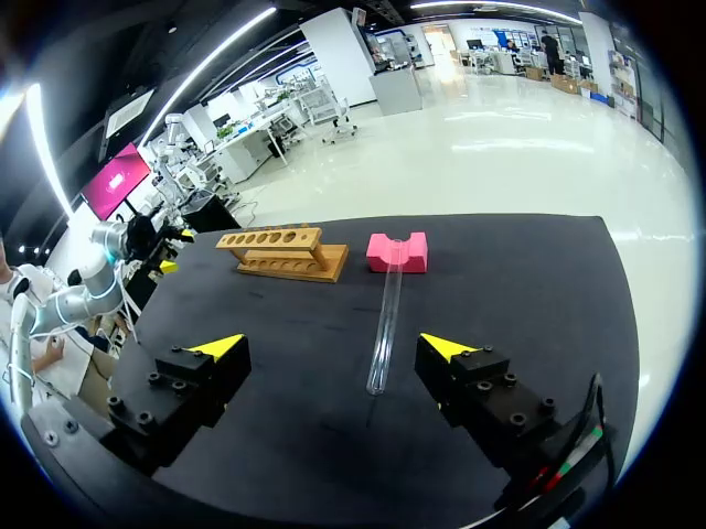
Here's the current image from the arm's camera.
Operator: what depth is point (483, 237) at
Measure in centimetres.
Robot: about 30.1 cm
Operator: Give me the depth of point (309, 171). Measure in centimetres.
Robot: about 269.4 cm
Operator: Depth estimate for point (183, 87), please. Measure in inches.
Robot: about 124.9 in
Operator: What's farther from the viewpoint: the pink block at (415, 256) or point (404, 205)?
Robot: point (404, 205)
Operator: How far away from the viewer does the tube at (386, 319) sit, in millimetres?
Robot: about 283 mm
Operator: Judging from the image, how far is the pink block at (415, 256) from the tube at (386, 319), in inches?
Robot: about 3.4 in
